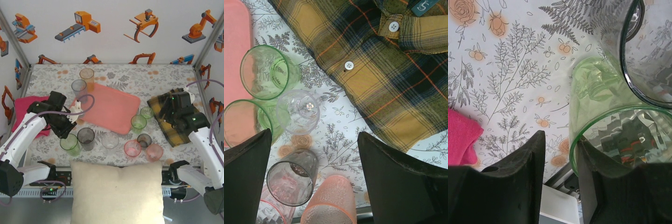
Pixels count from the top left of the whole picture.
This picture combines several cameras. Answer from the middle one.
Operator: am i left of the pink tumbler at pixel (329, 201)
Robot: yes
